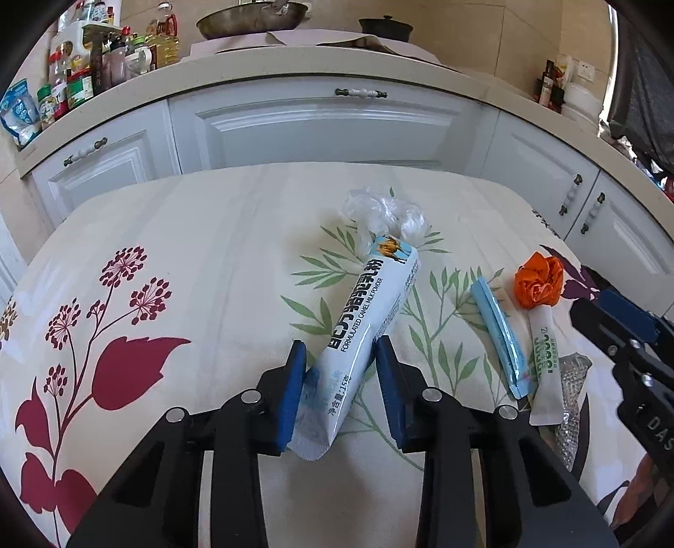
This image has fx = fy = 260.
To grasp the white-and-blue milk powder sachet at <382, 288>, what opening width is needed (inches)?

0.8

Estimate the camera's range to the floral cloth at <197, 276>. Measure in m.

0.170

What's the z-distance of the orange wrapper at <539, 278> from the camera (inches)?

6.1

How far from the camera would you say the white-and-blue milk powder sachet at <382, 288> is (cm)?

13.4

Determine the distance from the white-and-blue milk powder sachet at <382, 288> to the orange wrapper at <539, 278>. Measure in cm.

13.1

